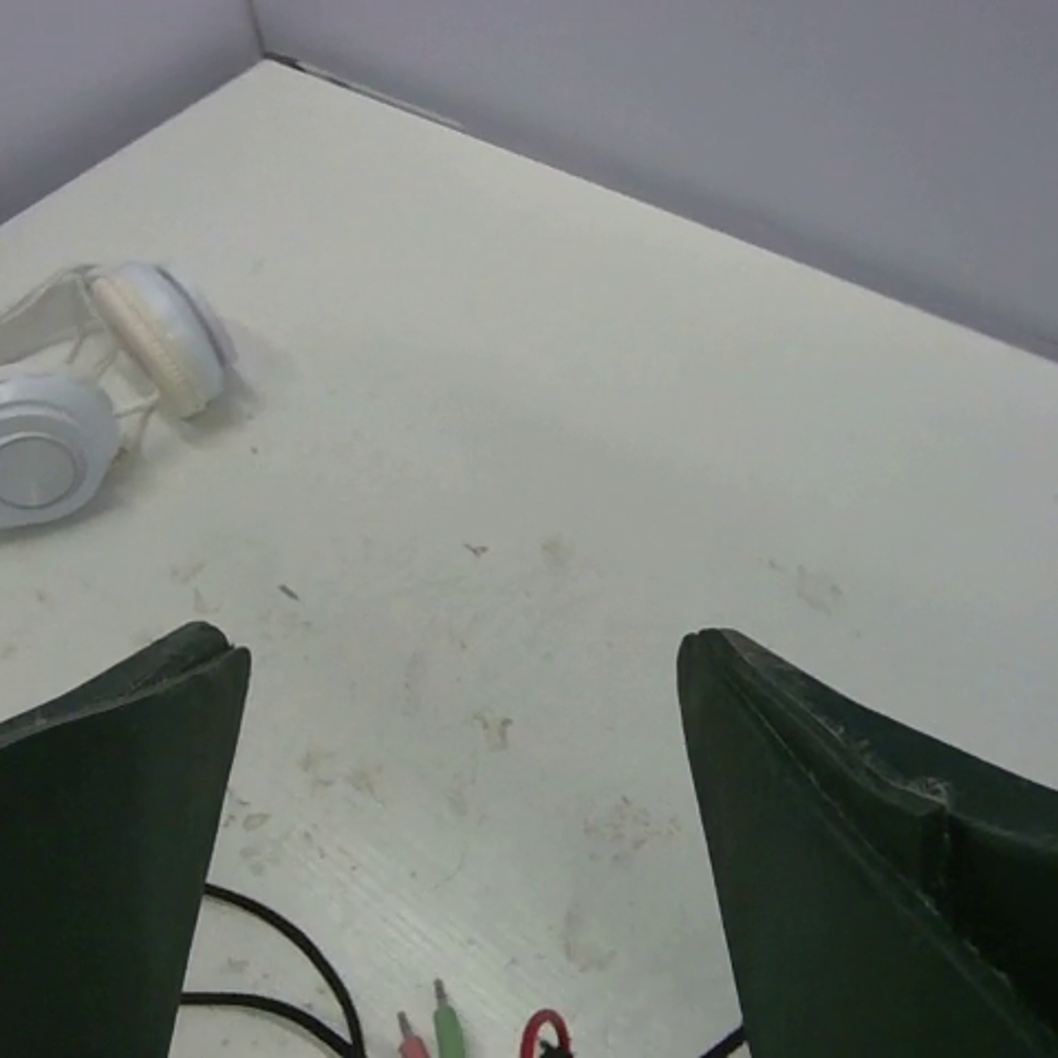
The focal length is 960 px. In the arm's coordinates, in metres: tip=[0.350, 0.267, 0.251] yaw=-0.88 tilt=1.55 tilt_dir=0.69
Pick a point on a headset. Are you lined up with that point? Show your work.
Headset: pixel (1, 441)
Going straight down, the gripper lands at: (531, 1006)
Error right in the image ~ -0.237 m
Error up in the image ~ 0.233 m
Image right, in the arm's axes = (cos(yaw), sin(yaw)) = (cos(-0.88), sin(-0.88)) = (0.637, -0.771)
Image up, in the arm's axes = (-sin(yaw), cos(yaw)) = (0.771, 0.637)
Move = error right * image right + error up * image up = -0.237 * (0.637, -0.771) + 0.233 * (0.771, 0.637) = (0.029, 0.331) m
Target = tip + move = (0.350, 0.267) + (0.029, 0.331) = (0.379, 0.598) m
Distance to move = sqrt(0.029**2 + 0.331**2) = 0.332 m
Lined up (within 0.02 m)? 0.332 >= 0.02, so no
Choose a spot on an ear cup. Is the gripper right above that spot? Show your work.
Ear cup: pixel (164, 331)
Going straight down, the gripper lands at: (531, 1006)
Error right in the image ~ -0.171 m
Error up in the image ~ 0.303 m
Image right, in the arm's axes = (cos(yaw), sin(yaw)) = (cos(-0.88), sin(-0.88)) = (0.637, -0.771)
Image up, in the arm's axes = (-sin(yaw), cos(yaw)) = (0.771, 0.637)
Move = error right * image right + error up * image up = -0.171 * (0.637, -0.771) + 0.303 * (0.771, 0.637) = (0.125, 0.325) m
Target = tip + move = (0.350, 0.267) + (0.125, 0.325) = (0.475, 0.592) m
Distance to move = sqrt(0.125**2 + 0.325**2) = 0.348 m
Lined up (within 0.02 m)? 0.348 >= 0.02, so no
